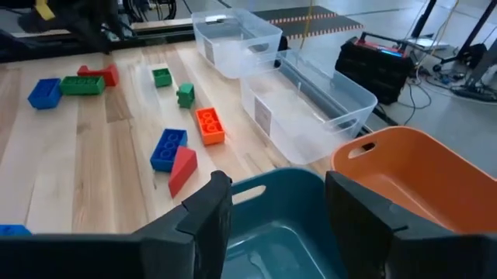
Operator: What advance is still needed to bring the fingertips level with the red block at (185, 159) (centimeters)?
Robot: about 19.7 cm
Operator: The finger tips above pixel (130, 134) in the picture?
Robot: no
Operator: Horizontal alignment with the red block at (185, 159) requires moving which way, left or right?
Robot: left
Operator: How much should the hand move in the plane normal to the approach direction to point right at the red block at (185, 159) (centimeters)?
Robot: left by 9.7 cm / down by 7.8 cm
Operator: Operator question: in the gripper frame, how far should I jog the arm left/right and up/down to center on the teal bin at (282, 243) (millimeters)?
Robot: right by 20 mm / down by 143 mm
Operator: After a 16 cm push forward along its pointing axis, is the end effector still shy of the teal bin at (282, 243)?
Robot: no
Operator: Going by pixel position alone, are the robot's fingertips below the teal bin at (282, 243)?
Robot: no
